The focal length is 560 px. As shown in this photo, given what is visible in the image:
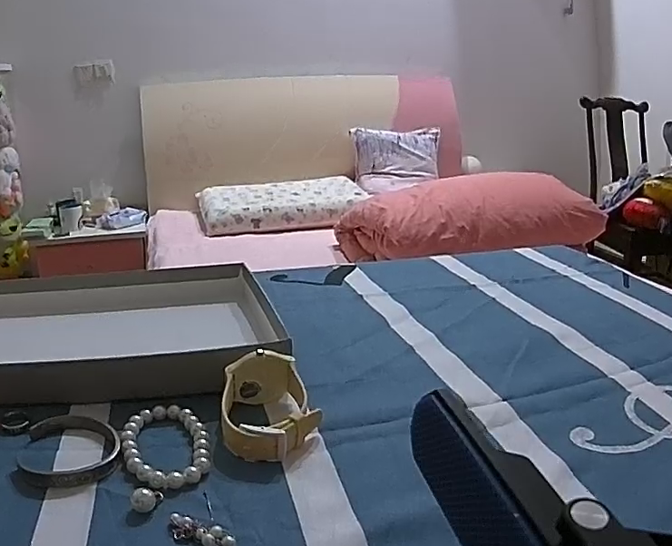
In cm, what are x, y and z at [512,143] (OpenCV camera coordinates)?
(97.0, -65.4, 284.0)

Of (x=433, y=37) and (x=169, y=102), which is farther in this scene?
(x=433, y=37)

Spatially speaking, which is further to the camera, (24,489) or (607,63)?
(607,63)

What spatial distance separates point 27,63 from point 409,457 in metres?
2.41

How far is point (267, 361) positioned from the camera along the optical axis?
355 mm

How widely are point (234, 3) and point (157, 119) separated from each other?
63.6 cm

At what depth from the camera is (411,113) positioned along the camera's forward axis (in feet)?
8.31

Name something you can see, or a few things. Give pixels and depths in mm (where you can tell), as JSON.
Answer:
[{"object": "yellow watch", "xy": [266, 405], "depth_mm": 365}, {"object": "pearl bracelet", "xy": [167, 446]}, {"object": "grey cuff", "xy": [69, 453], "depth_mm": 293}, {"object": "shallow grey tray", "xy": [36, 378], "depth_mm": 328}, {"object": "table", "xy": [544, 375], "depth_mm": 401}]

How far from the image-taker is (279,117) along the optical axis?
2372 mm

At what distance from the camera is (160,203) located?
2.30m

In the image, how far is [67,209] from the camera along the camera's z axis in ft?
6.77

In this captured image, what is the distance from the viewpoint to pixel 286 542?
0.24 metres

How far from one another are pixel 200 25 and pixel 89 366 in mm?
2250

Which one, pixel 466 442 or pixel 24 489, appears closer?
pixel 466 442

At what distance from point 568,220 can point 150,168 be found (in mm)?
1670

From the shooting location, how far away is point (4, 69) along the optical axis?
189.8 cm

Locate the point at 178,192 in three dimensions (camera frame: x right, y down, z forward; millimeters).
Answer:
(-670, -344, 2314)

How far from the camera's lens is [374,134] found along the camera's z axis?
2428 mm
